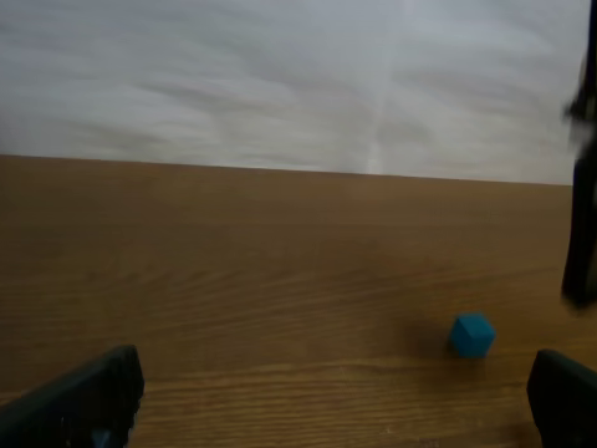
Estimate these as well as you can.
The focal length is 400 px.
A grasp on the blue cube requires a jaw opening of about 0.039 m.
